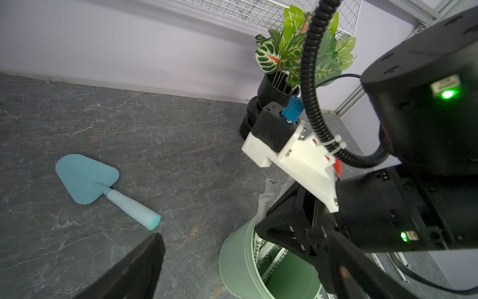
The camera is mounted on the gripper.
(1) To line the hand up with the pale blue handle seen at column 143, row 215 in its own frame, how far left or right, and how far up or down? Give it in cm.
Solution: 16.6 left, 13.7 down
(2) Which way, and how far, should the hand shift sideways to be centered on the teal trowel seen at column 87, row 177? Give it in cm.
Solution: 28.3 left
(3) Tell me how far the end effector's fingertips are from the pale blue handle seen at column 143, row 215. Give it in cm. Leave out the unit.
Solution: 25.9
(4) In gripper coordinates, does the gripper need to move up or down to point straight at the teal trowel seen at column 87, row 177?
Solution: down
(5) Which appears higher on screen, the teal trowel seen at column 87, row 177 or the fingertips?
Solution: the teal trowel seen at column 87, row 177
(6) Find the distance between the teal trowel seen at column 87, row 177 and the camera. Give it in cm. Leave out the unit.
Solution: 30.9
